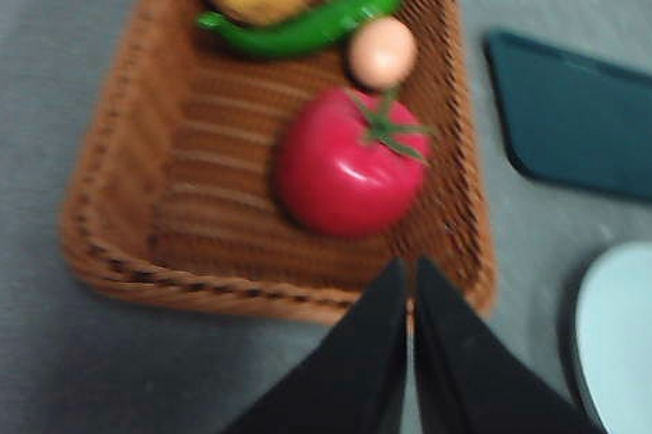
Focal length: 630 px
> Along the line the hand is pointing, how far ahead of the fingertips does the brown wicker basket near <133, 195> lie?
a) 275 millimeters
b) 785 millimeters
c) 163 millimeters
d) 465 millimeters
c)
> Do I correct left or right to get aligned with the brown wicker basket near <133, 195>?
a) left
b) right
a)
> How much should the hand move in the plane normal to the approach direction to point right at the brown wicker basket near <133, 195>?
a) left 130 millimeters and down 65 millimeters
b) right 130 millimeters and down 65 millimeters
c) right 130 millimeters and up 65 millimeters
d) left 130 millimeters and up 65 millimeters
a)
